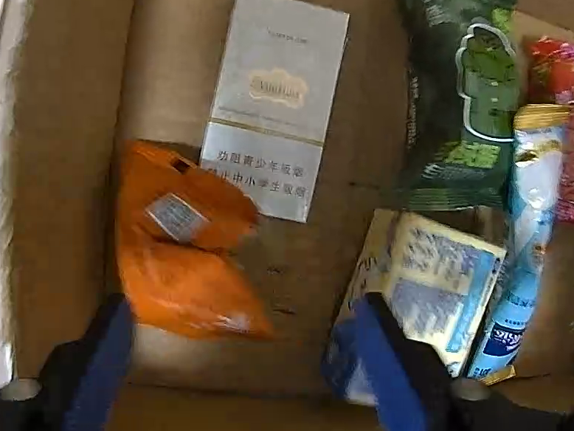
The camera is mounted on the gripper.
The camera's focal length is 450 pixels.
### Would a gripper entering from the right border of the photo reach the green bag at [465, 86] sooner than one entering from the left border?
Yes.

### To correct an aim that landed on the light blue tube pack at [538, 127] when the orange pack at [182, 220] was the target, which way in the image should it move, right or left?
Left.

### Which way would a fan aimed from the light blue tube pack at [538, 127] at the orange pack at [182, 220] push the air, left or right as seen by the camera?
Left.

